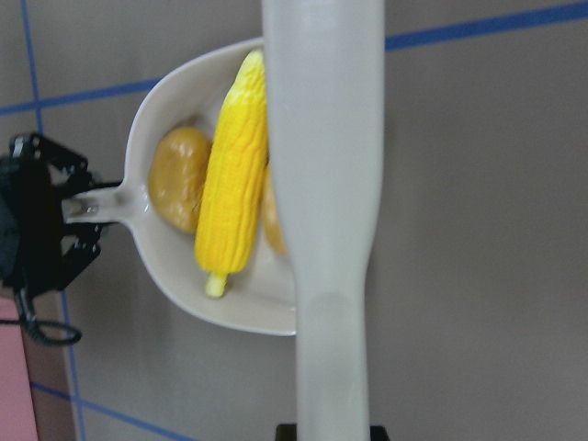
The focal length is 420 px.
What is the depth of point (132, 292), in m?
0.496
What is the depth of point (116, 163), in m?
0.471
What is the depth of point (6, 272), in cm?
32.4
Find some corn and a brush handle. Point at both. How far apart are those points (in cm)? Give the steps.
Corn: pixel (230, 210), depth ≈ 34.4 cm
Brush handle: pixel (323, 43), depth ≈ 10.3 cm
Difference in the image plane ≈ 6.9 cm
Depth difference = 34.4 - 10.3 = 24.1 cm
Straight-line distance = √(difference in the image plane² + depth difference²) = √(6.9² + 24.1²) = 25.1 cm
